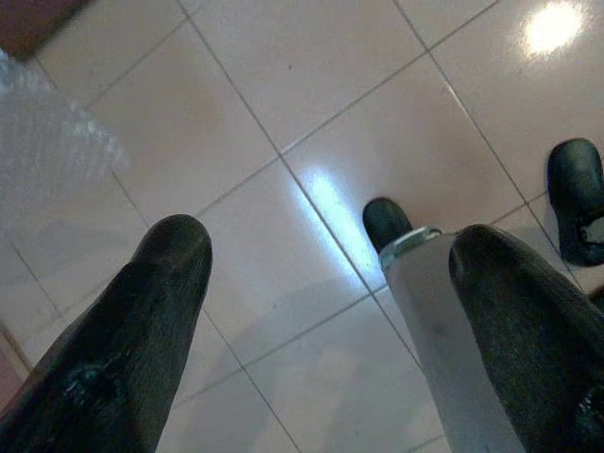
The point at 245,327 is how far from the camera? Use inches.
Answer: The depth is 29.0 inches.
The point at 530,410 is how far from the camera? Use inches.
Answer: The depth is 2.8 inches.
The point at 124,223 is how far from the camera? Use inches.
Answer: The depth is 29.6 inches.
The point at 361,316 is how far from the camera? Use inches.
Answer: The depth is 26.8 inches.
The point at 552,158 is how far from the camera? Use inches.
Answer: The depth is 23.8 inches.
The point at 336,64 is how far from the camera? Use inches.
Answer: The depth is 24.6 inches.
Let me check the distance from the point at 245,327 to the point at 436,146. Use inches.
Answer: It's about 18.8 inches.
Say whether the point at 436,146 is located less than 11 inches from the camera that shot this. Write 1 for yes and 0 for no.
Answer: 0
